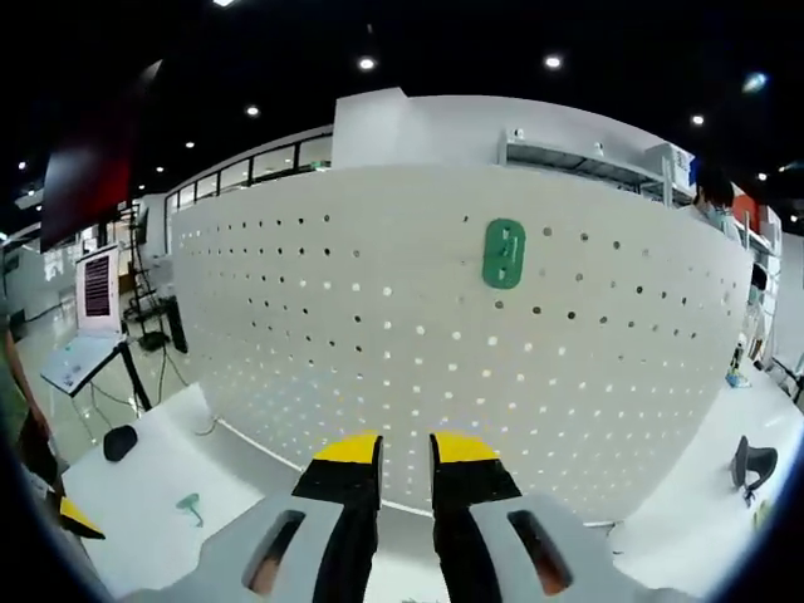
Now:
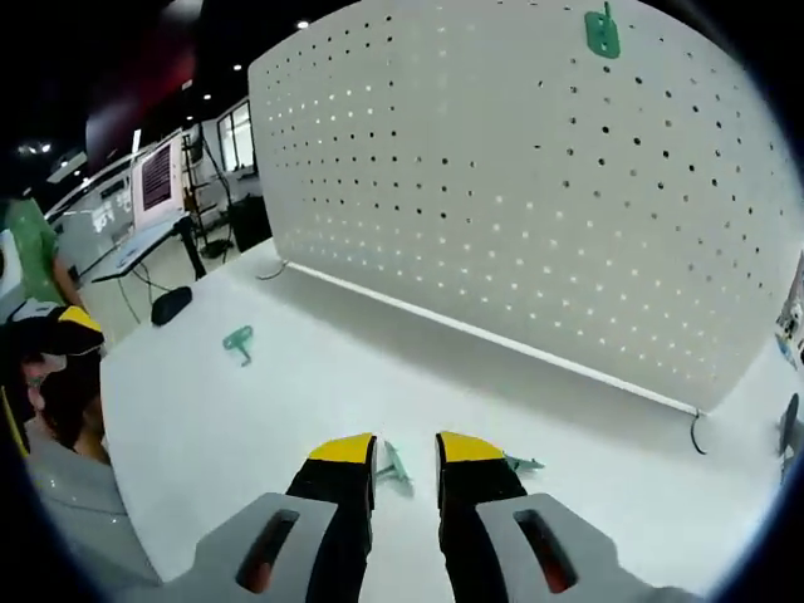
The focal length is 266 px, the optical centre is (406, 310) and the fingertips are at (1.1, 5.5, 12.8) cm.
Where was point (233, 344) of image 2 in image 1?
[184, 505]
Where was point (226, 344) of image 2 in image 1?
[179, 506]
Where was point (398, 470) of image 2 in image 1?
out of view
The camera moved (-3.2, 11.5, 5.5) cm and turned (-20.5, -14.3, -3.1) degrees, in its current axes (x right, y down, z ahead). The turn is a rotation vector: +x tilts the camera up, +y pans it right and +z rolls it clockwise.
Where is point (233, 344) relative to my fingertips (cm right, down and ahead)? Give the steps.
In image 1: (184, 505)
Lens distortion: too large to triangulate
Depth by eye ~ 27.3 cm
Right of the camera ~ -21.1 cm
Down from the camera ~ 4.1 cm
Offset = (right, down, depth) - fingertips = (-21.1, 4.1, 27.3) - (1.1, 5.5, 12.8) = (-22.2, -1.4, 14.5) cm
If I closed now, would that point be between the fingertips? no
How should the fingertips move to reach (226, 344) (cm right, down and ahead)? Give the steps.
In image 1: (179, 506)
Lens distortion: too large to triangulate
Depth by eye ~ 26.7 cm
Right of the camera ~ -21.7 cm
Down from the camera ~ 4.1 cm
Offset = (right, down, depth) - fingertips = (-21.7, 4.1, 26.7) - (1.1, 5.5, 12.8) = (-22.8, -1.4, 13.9) cm
If I closed now, would that point be between the fingertips? no
